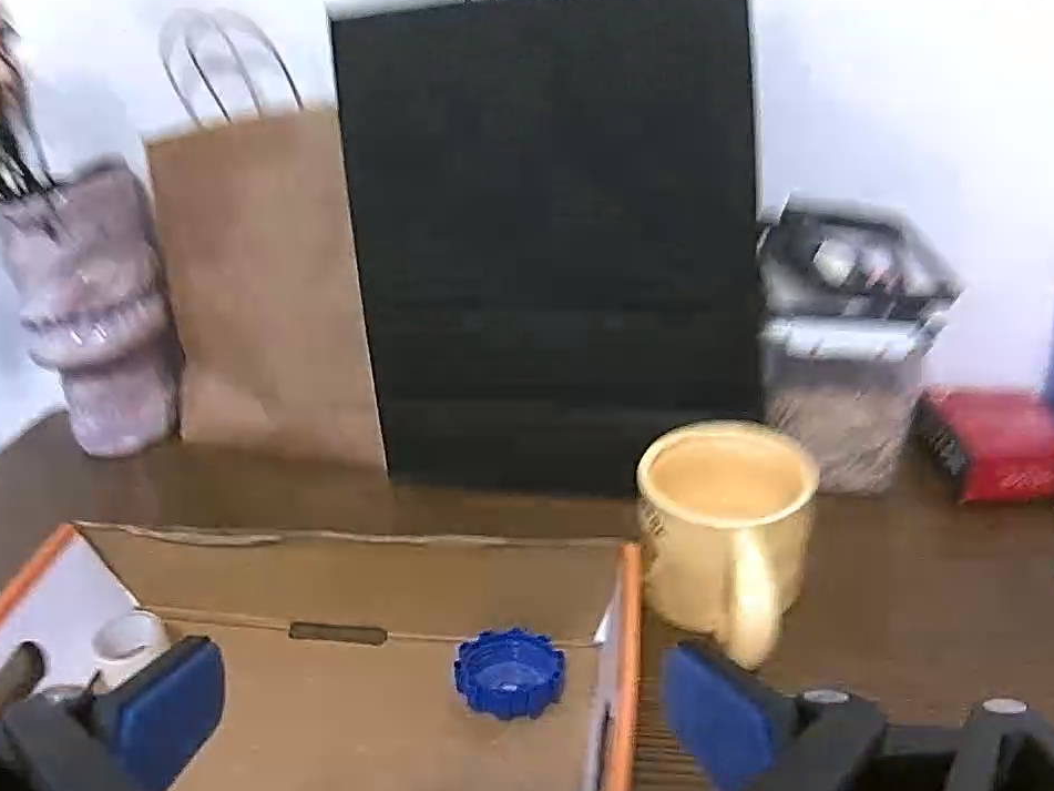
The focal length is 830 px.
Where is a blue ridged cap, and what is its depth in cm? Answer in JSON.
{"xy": [503, 673], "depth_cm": 40.2}
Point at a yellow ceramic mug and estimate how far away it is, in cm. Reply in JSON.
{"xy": [725, 488], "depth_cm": 45.5}
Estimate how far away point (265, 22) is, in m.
0.563
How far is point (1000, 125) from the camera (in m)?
0.440
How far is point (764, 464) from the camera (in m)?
0.439
